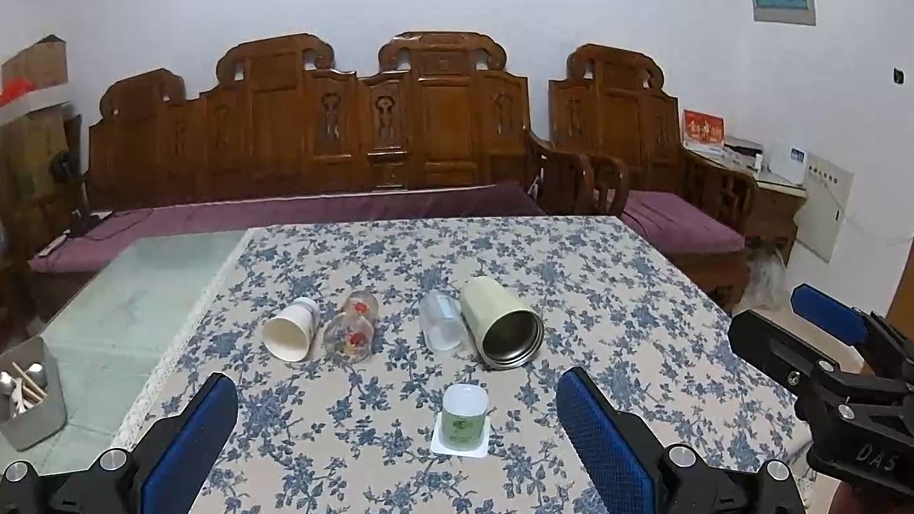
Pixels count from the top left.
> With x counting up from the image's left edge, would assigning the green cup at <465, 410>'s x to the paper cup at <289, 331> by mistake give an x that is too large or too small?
too large
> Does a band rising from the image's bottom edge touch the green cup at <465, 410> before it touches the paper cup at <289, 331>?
yes
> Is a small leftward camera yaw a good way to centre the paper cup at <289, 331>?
yes
